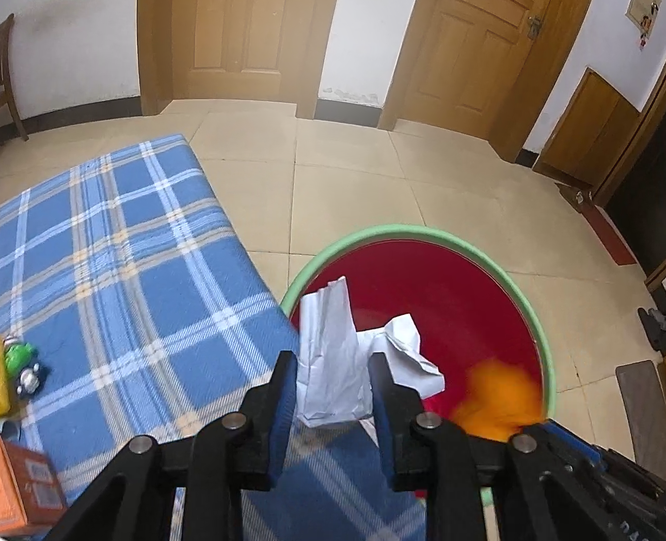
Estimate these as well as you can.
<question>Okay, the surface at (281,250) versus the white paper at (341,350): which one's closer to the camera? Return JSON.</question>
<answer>{"result": "white paper at (341,350)"}</answer>
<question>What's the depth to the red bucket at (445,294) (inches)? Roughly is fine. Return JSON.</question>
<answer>{"result_in": 13}</answer>
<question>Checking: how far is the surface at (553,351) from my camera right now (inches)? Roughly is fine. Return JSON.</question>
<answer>{"result_in": 36}</answer>
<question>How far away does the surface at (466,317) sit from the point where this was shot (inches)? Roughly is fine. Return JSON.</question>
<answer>{"result_in": 13}</answer>
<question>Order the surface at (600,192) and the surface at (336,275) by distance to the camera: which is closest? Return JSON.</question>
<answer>{"result": "surface at (336,275)"}</answer>
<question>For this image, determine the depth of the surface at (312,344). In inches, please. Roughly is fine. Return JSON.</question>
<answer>{"result_in": 4}</answer>
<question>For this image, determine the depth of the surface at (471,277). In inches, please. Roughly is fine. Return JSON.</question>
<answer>{"result_in": 12}</answer>
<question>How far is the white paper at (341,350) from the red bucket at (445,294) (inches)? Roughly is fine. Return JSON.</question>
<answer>{"result_in": 10}</answer>
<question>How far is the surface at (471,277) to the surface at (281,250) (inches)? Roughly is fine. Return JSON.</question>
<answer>{"result_in": 29}</answer>
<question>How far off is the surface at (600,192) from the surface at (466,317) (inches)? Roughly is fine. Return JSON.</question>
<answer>{"result_in": 98}</answer>
